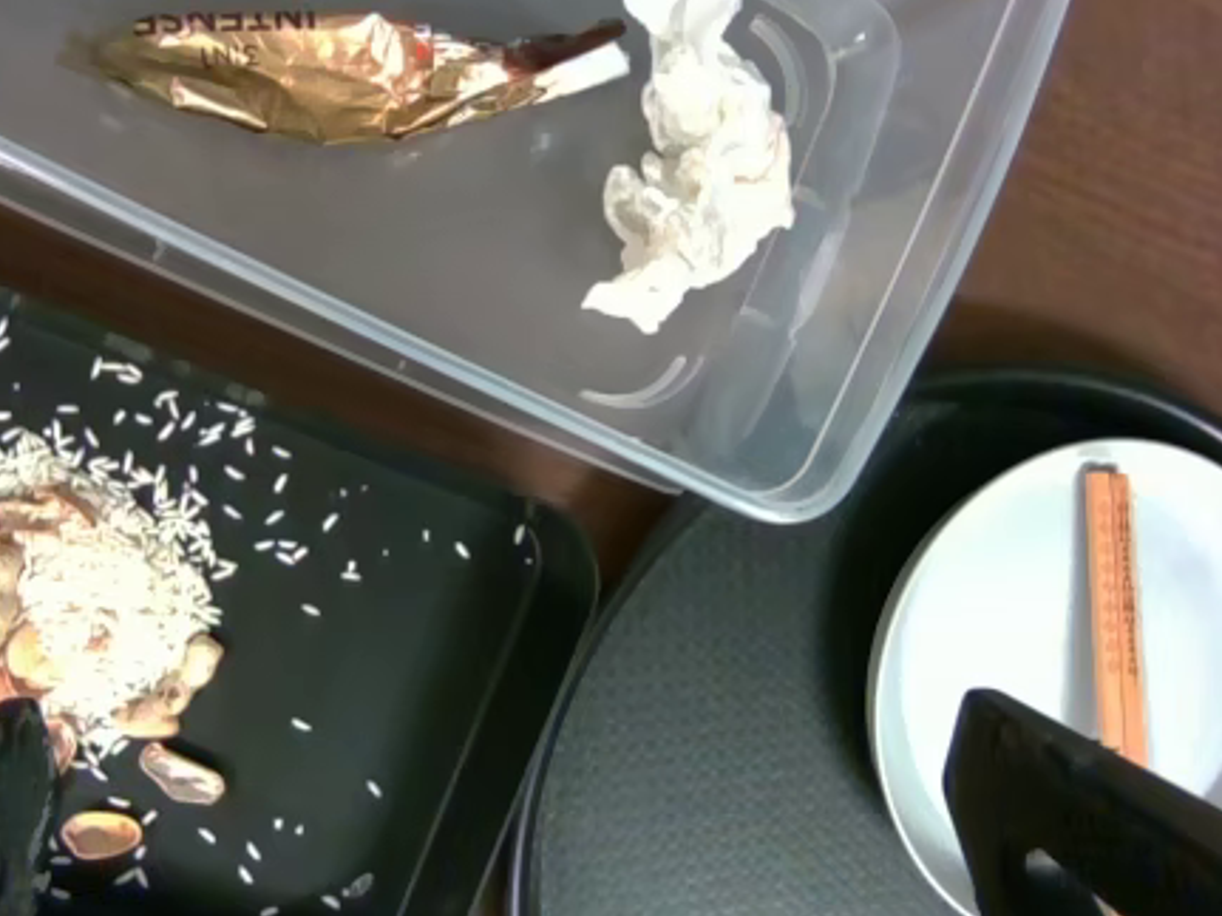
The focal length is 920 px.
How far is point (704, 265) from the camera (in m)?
0.292
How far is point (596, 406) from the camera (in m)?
0.315
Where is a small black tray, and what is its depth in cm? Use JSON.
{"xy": [415, 673], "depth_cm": 31.1}
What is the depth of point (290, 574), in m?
0.304
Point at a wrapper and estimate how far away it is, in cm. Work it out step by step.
Position in the image: (327, 77)
Opposite edges: (102, 71), (593, 85)
Span in the image = √((593 − 102)² + (85 − 71)²) = 491 px
Actual span ≈ 15.1 cm
Distance = focal length × actual span / span in the image = 920 × 15.1 / 491 = 28.3 cm
